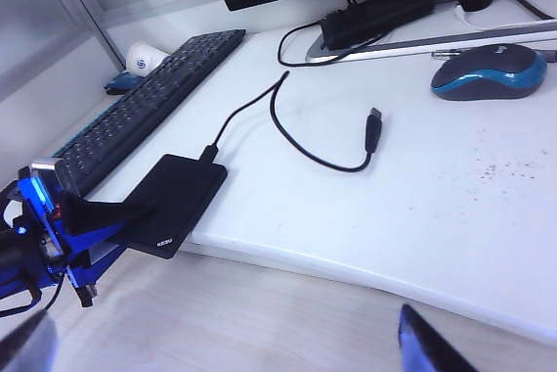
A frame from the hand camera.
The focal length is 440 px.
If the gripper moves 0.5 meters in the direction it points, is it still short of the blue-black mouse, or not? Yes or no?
no
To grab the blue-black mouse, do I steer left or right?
right
